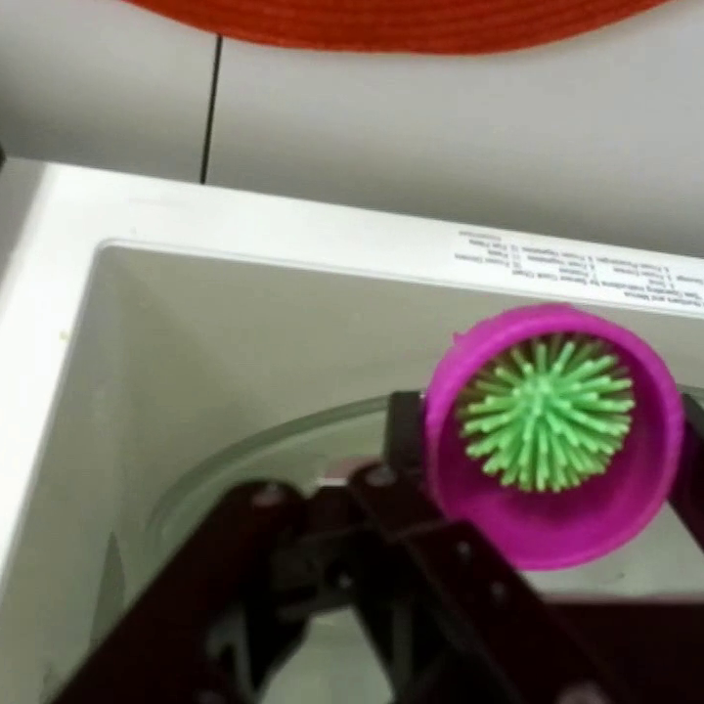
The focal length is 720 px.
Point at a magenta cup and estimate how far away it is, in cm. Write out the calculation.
Position in the image: (557, 532)
Edges: (446, 353), (657, 512)
Apparent size = √((657 - 446)² + (512 - 353)²) = 264 px
Actual size ≈ 5.8 cm
Depth = focal length · actual size / apparent size = 720 · 5.8 / 264 = 15.8 cm
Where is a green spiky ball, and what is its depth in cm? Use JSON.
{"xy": [547, 416], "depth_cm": 15.8}
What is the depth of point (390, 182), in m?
0.285
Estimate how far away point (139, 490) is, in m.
0.340
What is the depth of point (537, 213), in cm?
30.2
